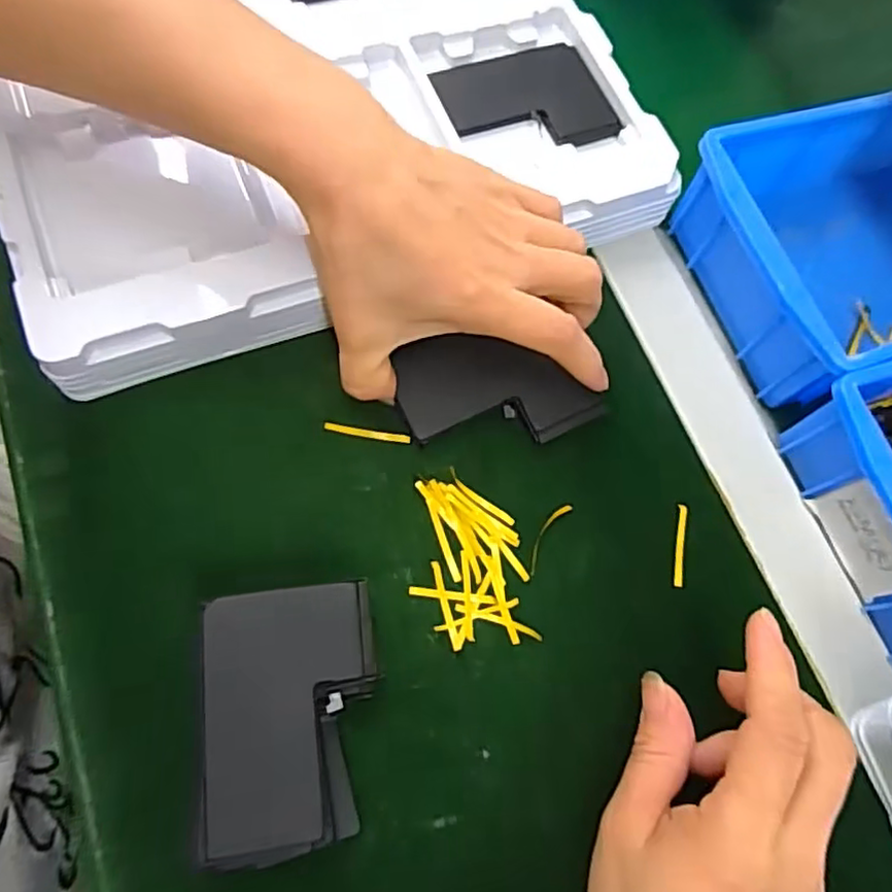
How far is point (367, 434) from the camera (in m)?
0.310
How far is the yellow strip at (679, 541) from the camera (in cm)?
31.1
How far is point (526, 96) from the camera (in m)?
0.357
